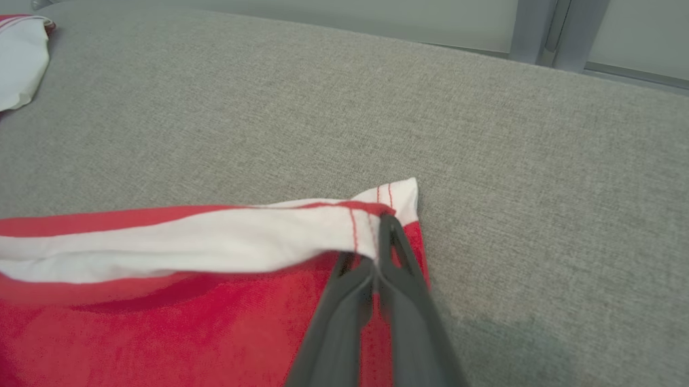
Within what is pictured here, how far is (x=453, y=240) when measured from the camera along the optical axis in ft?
0.458

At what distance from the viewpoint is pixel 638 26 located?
384mm

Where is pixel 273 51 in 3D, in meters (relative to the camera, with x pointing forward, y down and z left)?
(0.243, -0.101, 0.050)

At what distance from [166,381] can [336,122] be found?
14.3 cm

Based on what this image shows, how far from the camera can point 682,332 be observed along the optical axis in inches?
4.11

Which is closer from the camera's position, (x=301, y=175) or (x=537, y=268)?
(x=537, y=268)

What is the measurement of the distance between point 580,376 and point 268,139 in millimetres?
178

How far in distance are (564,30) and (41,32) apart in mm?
599

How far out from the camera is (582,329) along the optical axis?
11.3 cm

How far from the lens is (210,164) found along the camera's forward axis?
0.196m

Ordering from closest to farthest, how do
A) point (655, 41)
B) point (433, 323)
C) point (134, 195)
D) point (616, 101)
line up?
point (433, 323) < point (616, 101) < point (134, 195) < point (655, 41)

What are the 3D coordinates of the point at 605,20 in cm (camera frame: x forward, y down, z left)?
(39.7, -21.7, -32.7)

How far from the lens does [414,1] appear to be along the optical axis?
50.0 centimetres

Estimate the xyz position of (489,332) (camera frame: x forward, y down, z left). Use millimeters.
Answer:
(120, 51, -54)

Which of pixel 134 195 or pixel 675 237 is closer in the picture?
pixel 675 237

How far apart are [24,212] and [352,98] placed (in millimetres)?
229

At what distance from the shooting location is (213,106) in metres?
0.221

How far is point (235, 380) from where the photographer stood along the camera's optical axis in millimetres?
125

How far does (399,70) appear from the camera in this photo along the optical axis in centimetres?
20.3

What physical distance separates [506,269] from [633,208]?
5.9 cm

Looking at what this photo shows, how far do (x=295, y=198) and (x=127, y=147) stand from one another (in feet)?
0.431

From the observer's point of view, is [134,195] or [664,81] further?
[664,81]

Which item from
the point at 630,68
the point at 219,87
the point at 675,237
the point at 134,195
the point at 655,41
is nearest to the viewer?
the point at 675,237
